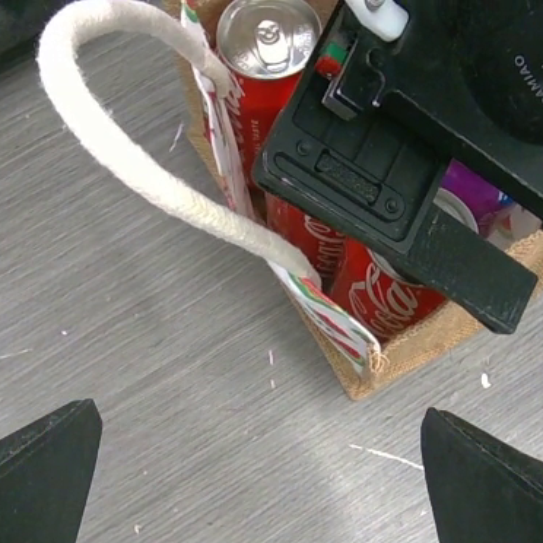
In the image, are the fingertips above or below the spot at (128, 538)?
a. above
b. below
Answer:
a. above
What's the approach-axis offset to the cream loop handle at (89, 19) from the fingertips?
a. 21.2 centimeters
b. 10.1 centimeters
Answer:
b. 10.1 centimeters
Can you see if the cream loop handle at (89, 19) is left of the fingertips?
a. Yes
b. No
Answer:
a. Yes
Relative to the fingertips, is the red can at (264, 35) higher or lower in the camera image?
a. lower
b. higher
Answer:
b. higher
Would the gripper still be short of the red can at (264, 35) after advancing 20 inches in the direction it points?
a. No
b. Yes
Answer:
a. No
